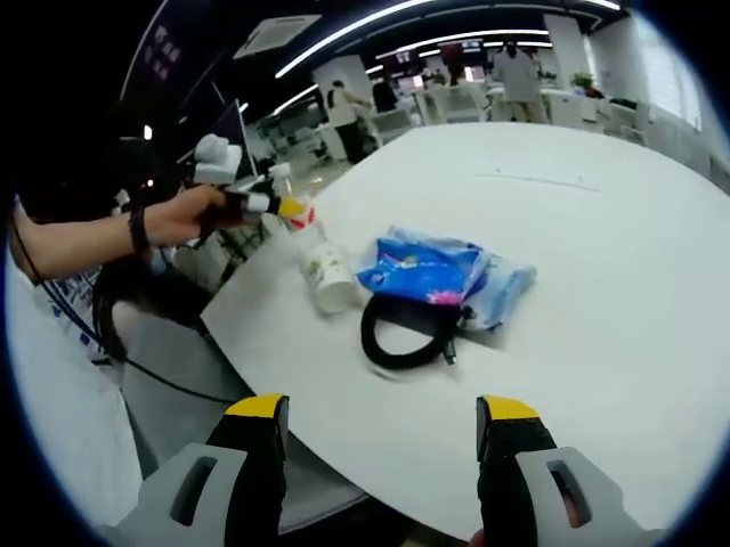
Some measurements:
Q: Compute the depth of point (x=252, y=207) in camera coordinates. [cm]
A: 30.0 cm.
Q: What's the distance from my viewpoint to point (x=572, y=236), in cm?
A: 26.6 cm.
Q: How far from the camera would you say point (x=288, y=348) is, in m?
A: 0.315 m.
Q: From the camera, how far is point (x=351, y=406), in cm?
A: 22.8 cm.
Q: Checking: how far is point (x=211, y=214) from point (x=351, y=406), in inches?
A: 12.5 in.
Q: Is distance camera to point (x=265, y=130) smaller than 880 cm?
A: Yep.
